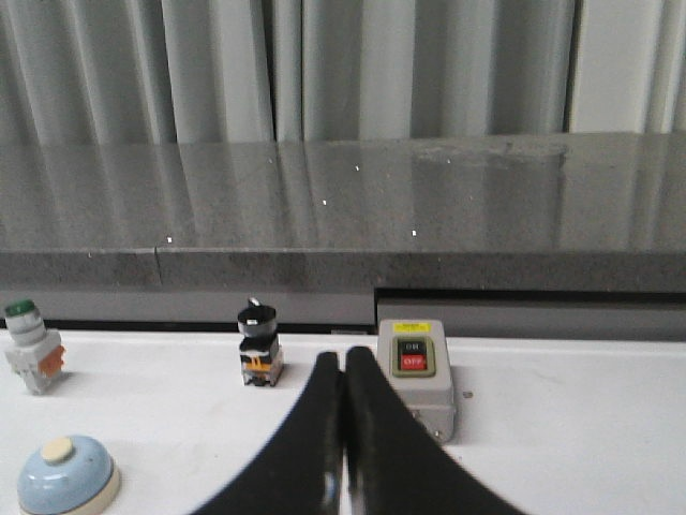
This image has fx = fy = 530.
Q: Compute the depth of point [202, 303] in camera coordinates. Measure in cm. A rough figure will do. Spell it out.
A: Fifty-seven centimetres
Q: Which one's further back, point [359, 44] or point [638, 400]?
A: Point [359, 44]
Q: Estimate the camera's range to point [332, 102]. Measure in cm. A rough figure will do. Spell it out.
A: One hundred eleven centimetres
Q: how far apart point [599, 106] and point [239, 32]
Measure in cm. A rough figure will do. Spell it out.
A: Seventy-two centimetres
Q: How far is point [202, 303] from point [638, 400] in cm? A rough figure will do. Spell it out.
A: Forty-two centimetres
Q: Please estimate how far point [102, 40] lies from point [332, 102]. Measure in cm. A rough figure will do. Spell it out.
A: Fifty centimetres
